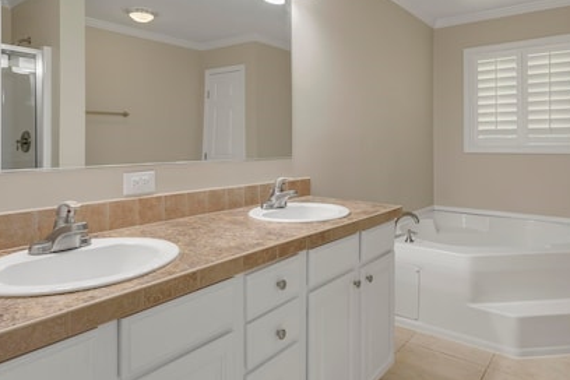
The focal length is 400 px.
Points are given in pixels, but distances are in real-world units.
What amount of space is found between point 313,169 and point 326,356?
1126mm

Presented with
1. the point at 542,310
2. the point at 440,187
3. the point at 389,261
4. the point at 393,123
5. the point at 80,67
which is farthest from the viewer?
the point at 440,187

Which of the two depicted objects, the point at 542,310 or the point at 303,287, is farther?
the point at 542,310

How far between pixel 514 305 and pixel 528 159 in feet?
5.28

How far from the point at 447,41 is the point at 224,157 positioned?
303cm

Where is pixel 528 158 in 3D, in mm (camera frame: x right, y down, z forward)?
(2210, -293, 3500)

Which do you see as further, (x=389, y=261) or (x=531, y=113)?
(x=531, y=113)

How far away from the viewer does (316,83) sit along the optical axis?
2385 millimetres

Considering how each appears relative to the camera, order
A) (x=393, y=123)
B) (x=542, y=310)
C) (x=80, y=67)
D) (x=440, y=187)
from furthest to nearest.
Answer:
(x=440, y=187), (x=393, y=123), (x=542, y=310), (x=80, y=67)

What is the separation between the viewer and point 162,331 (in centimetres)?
98

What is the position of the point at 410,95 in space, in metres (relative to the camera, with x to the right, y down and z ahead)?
(1.13, -0.86, 3.47)

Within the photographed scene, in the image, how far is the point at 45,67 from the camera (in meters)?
1.31

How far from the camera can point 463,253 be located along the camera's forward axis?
2515mm

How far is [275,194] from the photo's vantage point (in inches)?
75.4

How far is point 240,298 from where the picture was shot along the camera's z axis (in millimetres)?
1194

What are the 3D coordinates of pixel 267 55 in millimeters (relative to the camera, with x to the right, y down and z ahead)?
(-93, -738, 2094)

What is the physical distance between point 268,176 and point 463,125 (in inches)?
100

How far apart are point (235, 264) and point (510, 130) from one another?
3362mm

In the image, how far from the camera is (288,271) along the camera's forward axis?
1.37m

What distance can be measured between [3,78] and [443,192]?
3.74m

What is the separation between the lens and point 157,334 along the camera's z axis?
3.18ft

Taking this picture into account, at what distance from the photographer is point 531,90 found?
339 centimetres

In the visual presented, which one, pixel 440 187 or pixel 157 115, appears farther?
pixel 440 187
